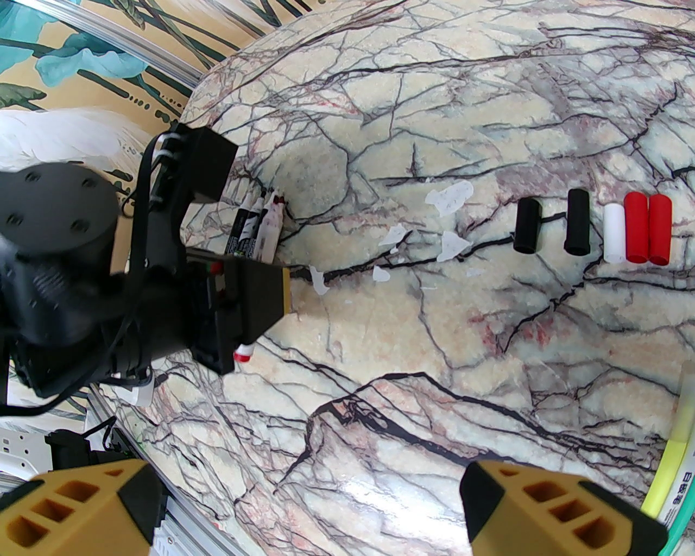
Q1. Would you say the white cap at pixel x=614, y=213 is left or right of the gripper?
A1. Right

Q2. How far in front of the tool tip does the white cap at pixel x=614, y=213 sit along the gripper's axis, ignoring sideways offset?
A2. About 87mm

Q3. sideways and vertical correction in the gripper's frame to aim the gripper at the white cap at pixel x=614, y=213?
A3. Right: 163mm, then up: 53mm

